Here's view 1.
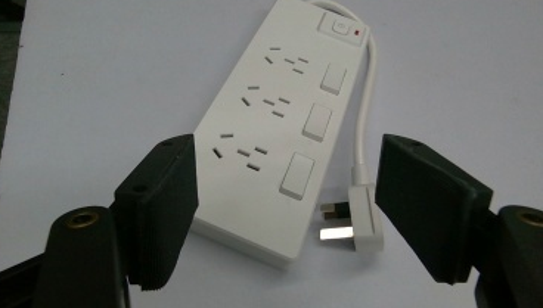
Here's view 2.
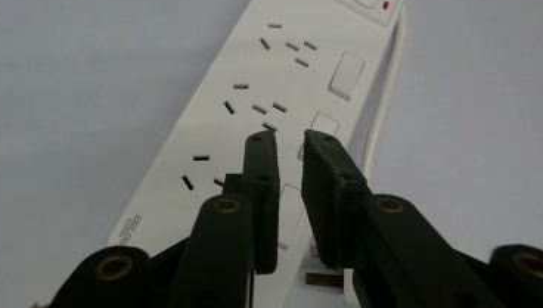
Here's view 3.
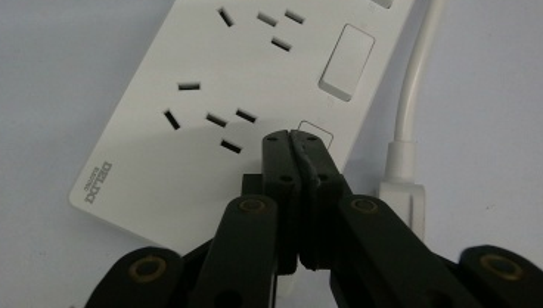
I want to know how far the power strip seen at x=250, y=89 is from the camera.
The distance from the camera to the power strip seen at x=250, y=89 is 120 millimetres.

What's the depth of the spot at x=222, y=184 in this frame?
The range from the camera to the spot at x=222, y=184 is 115 millimetres.

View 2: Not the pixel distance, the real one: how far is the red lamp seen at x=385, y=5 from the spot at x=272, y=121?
The red lamp seen at x=385, y=5 and the spot at x=272, y=121 are 110 millimetres apart.

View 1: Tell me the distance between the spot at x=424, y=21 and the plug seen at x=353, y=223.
The spot at x=424, y=21 and the plug seen at x=353, y=223 are 263 millimetres apart.

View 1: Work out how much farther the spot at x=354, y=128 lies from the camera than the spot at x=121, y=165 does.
The spot at x=354, y=128 is more remote from the camera than the spot at x=121, y=165 by 44 millimetres.

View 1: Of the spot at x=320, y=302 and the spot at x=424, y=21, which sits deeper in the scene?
Of the spot at x=320, y=302 and the spot at x=424, y=21, the one farther from the camera is the spot at x=424, y=21.

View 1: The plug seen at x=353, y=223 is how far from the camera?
Looking through the camera, the plug seen at x=353, y=223 is about 179 millimetres away.

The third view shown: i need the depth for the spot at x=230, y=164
The camera sees the spot at x=230, y=164 at a depth of 116 millimetres.

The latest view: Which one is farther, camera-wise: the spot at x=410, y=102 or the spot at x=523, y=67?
Depth comparison of the spot at x=410, y=102 and the spot at x=523, y=67: the farther is the spot at x=523, y=67.

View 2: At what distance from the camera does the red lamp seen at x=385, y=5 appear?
The red lamp seen at x=385, y=5 is at a depth of 202 millimetres.

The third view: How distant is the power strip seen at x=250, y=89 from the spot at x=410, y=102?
A straight line from the spot at x=410, y=102 to the power strip seen at x=250, y=89 would be 68 millimetres long.

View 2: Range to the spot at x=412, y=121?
The estimated depth of the spot at x=412, y=121 from the camera is 216 millimetres.

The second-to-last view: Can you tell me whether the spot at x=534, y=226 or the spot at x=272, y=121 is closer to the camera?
Comparing how far the spot at x=534, y=226 and the spot at x=272, y=121 are from the camera, the nearer is the spot at x=272, y=121.

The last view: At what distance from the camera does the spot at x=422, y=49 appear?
The camera depth at the spot at x=422, y=49 is 139 millimetres.

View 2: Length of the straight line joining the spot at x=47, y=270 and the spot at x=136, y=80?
The distance from the spot at x=47, y=270 to the spot at x=136, y=80 is 108 millimetres.

